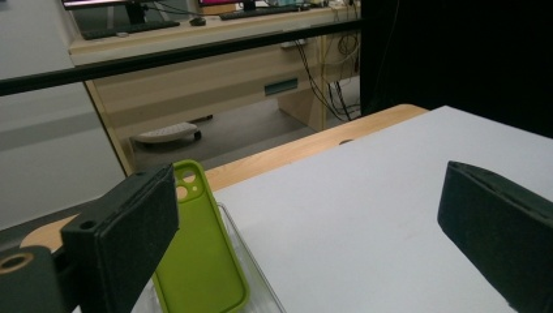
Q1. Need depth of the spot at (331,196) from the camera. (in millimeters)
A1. 402 millimeters

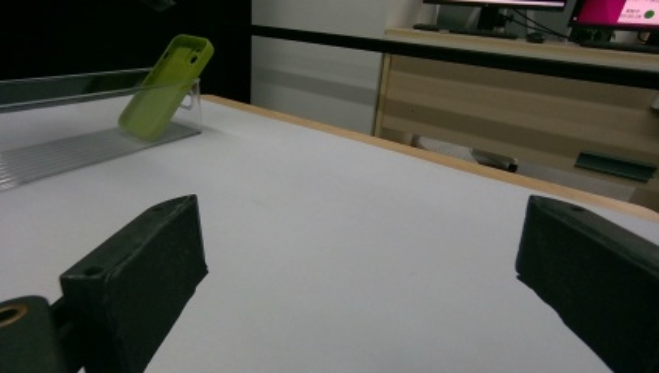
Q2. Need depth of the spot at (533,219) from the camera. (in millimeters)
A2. 87 millimeters

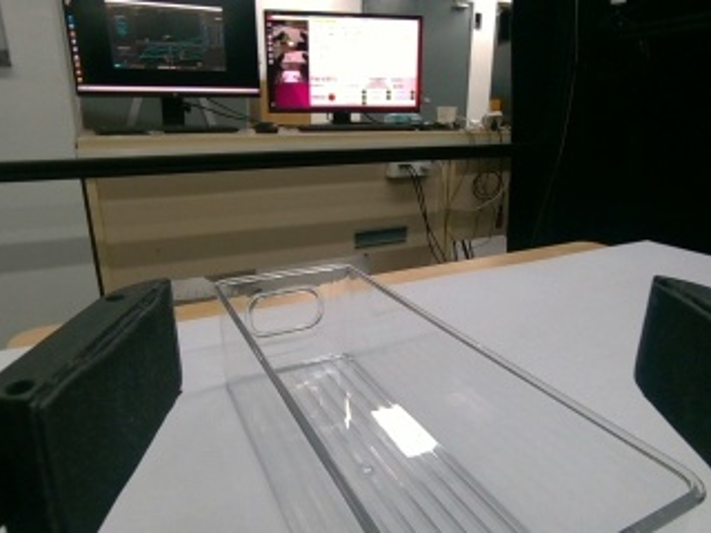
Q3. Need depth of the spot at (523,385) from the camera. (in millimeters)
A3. 202 millimeters

